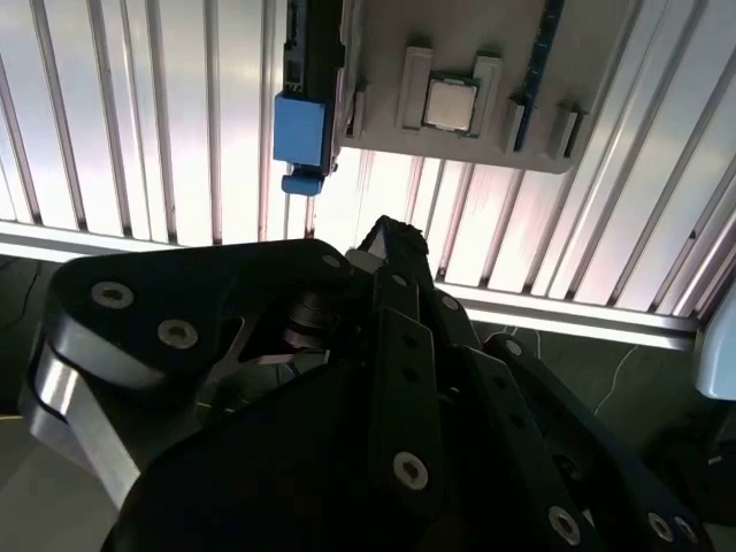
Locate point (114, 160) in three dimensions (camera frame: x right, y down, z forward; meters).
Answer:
(-0.205, -0.093, 0.368)

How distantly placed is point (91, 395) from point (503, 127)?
320mm

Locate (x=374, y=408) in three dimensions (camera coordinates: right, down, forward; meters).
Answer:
(0.001, 0.021, 0.072)

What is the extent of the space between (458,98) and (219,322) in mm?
282

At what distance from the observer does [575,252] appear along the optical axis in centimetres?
38.9

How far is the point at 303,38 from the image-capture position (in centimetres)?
17.6

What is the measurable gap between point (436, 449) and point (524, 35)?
12.25 inches

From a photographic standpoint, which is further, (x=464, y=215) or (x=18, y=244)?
(x=18, y=244)

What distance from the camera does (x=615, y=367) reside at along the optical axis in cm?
151.9

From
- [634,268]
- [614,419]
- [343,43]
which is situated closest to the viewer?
[343,43]

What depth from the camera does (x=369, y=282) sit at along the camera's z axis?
12.4 cm

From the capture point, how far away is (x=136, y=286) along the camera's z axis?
0.254 feet

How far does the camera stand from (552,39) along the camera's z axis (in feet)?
0.913

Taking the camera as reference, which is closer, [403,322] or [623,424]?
[403,322]

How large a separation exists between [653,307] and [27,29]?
55.6 cm

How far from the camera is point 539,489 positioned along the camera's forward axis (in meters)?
0.070

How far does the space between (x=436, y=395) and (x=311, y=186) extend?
0.445ft

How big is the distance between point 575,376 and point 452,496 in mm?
1669

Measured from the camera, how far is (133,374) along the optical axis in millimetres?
67

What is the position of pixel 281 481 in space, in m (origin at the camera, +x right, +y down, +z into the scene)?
(-0.012, 0.028, 0.062)

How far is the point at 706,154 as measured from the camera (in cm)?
34.2

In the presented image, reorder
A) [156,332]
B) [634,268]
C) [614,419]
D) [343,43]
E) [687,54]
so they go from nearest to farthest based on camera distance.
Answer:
1. [156,332]
2. [343,43]
3. [687,54]
4. [634,268]
5. [614,419]

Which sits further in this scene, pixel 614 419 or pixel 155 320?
pixel 614 419
